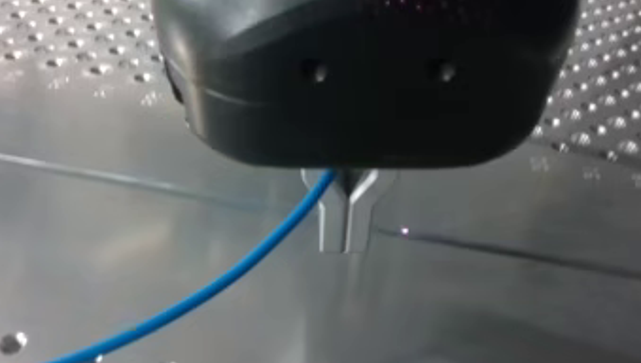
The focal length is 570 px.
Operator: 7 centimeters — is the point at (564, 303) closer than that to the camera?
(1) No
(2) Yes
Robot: (1)
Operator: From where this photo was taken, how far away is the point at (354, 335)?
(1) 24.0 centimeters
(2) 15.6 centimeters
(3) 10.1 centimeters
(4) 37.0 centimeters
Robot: (2)
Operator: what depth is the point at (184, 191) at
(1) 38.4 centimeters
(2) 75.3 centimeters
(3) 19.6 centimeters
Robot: (3)
